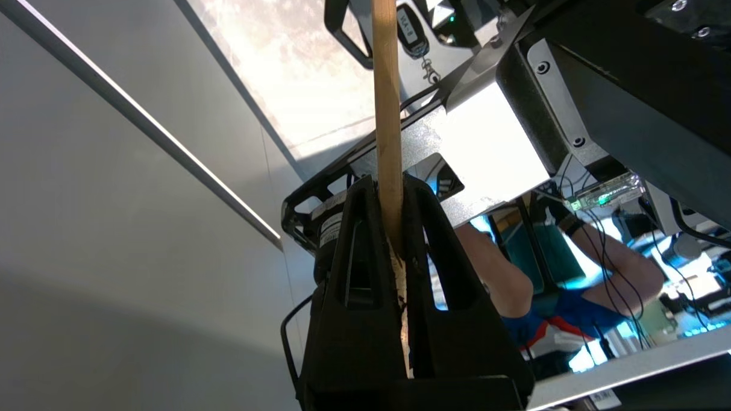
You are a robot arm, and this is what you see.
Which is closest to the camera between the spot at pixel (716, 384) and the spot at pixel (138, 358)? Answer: The spot at pixel (138, 358)
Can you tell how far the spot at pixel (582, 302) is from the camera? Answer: 1.337 meters
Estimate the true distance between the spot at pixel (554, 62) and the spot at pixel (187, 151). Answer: 0.452 meters
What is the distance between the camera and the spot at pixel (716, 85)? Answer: 0.197 meters
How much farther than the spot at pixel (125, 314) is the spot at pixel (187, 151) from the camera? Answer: 0.217 meters
